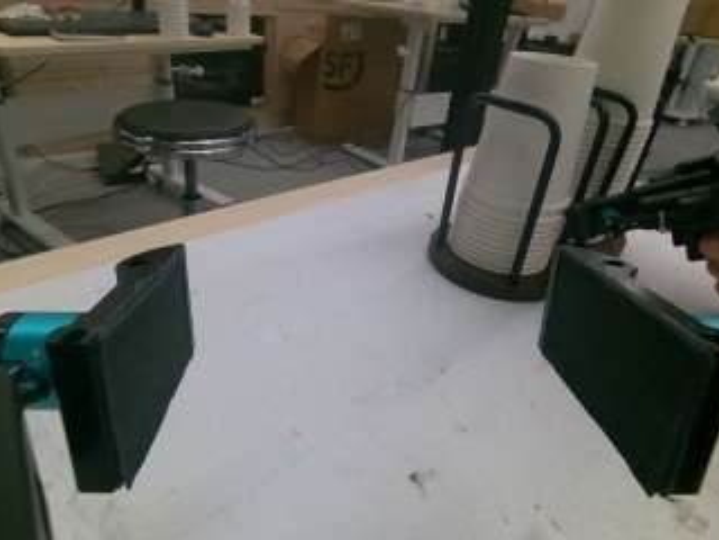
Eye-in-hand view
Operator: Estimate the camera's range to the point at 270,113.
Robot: I'd estimate 2.832 m.
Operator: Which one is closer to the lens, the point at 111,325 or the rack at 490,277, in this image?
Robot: It's the point at 111,325.
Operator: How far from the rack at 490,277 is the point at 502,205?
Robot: About 0.051 m, straight-line.
